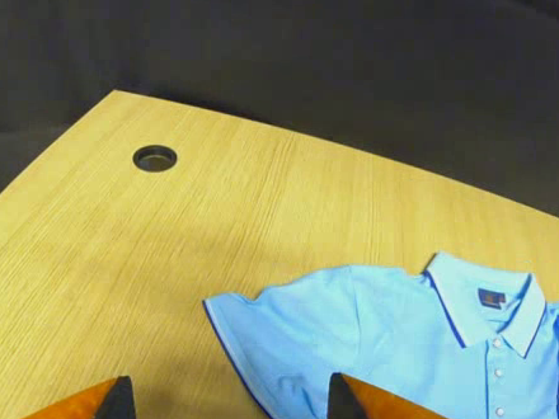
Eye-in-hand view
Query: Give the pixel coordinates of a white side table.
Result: white side table not found
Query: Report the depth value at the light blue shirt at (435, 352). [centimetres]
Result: 33.7
